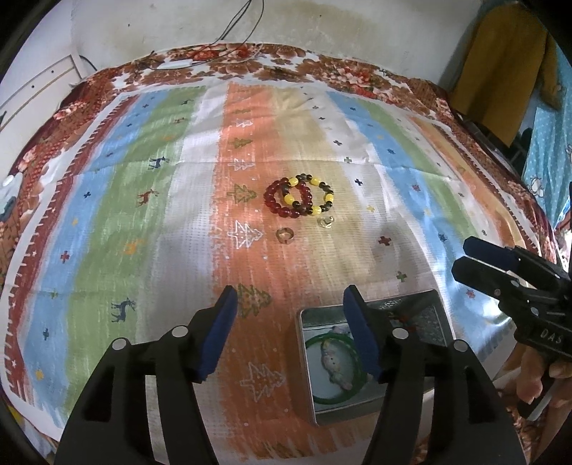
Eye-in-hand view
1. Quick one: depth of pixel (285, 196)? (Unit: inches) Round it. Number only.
11
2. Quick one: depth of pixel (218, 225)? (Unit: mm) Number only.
258
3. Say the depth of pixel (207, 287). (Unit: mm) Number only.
210
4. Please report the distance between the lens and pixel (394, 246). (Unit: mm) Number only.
288
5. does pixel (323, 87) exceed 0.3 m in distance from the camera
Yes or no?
yes
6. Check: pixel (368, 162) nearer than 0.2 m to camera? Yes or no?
no
